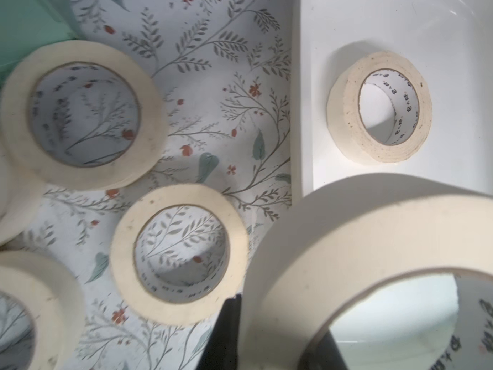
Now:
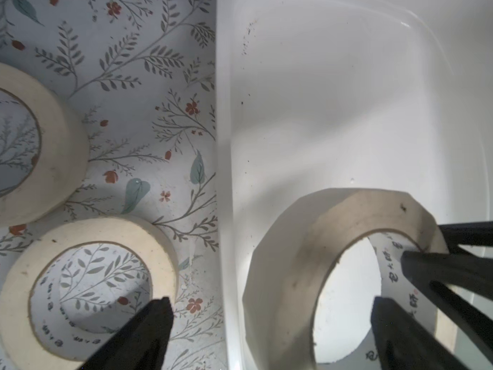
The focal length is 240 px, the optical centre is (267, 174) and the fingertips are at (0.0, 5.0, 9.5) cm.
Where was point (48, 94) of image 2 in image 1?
[144, 74]
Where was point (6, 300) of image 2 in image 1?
[117, 249]
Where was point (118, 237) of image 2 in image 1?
[203, 201]
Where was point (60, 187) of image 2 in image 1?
[152, 156]
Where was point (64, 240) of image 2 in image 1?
[159, 201]
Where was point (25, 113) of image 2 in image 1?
[118, 91]
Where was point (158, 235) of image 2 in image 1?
[229, 202]
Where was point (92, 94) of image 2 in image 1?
[170, 75]
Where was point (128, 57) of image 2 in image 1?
[200, 41]
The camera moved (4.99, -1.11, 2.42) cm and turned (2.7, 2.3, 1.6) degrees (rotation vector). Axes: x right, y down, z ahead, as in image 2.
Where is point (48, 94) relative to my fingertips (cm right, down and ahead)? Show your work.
Match in image 1: (144, 74)
Lens distortion: small
With the camera's turn undone = (144, 74) rotated by (-2.7, -2.3, -1.6) degrees = (131, 89)
Shift in x = 131 - 48 = 83 px
Pixels from centre = 131 - 267 = -136 px
Depth = (focal length * move right - pixels from centre * move ahead) / shift = (240 * 4.99 - (-136) * 2.42) / 83 = (1197.6 - (-329.12)) / 83 = 1526.72 / 83 = 18.4 cm
Right of the camera ~ -16.9 cm
Down from the camera ~ -5.7 cm
Offset = (right, down, depth) - fingertips = (-16.9, -5.7, 18.4) - (0.0, 5.0, 9.5) = (-16.9, -10.7, 8.9) cm
If I closed now, would that point be between the fingertips? no
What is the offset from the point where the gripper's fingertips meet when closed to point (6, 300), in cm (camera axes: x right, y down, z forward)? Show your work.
Match in image 1: (117, 249)
Lens distortion: small
With the camera's turn undone = (117, 249) rotated by (-2.7, -2.3, -1.6) degrees = (103, 268)
Shift in x = 103 - 6 = 97 px
Pixels from centre = 103 - 267 = -164 px
Depth = (focal length * move right - pixels from centre * move ahead) / shift = (240 * 4.99 - (-164) * 2.42) / 97 = (1197.6 - (-396.88)) / 97 = 1594.48 / 97 = 16.4 cm
Right of the camera ~ -18.0 cm
Down from the camera ~ 8.1 cm
Offset = (right, down, depth) - fingertips = (-18.0, 8.1, 16.4) - (0.0, 5.0, 9.5) = (-18.0, 3.1, 6.9) cm
If I closed now, would that point be between the fingertips? no
